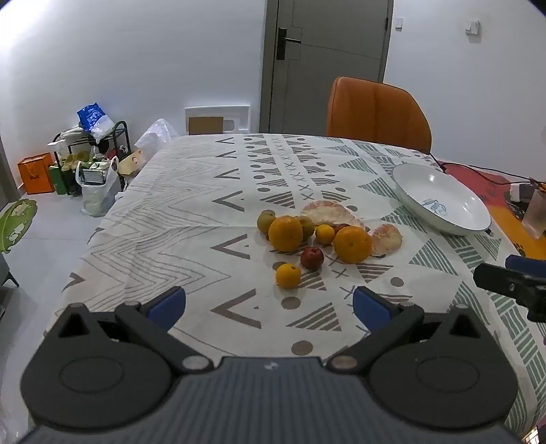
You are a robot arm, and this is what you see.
In camera coordinates, the orange chair @ (x=377, y=109) has a depth of 32.5 inches.
In camera coordinates, the rack @ (x=121, y=124) has a depth of 60.0 inches.
In camera coordinates, the red fruit @ (x=311, y=258) has a depth of 10.3 inches.
In camera coordinates, the white bowl @ (x=444, y=191) has a depth of 16.4 inches.
In camera coordinates, the surface at (x=195, y=287) has a depth of 9.2 inches.
